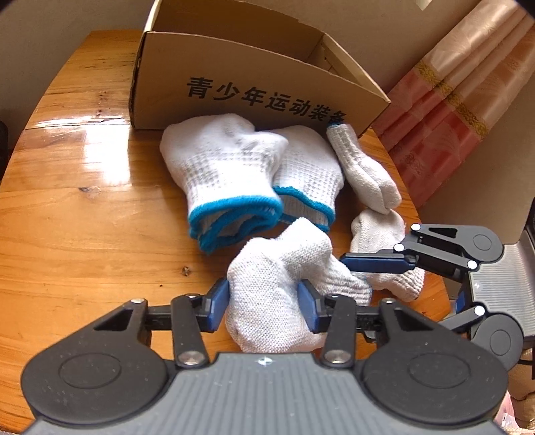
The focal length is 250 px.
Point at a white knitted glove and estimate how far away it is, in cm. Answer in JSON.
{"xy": [264, 318], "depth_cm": 13.1}
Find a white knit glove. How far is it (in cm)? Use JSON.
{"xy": [223, 163], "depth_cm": 17.6}
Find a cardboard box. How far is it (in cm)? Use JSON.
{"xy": [209, 56], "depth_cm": 16.8}
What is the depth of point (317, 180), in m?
0.222
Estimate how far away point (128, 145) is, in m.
0.207
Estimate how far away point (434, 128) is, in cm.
75.1
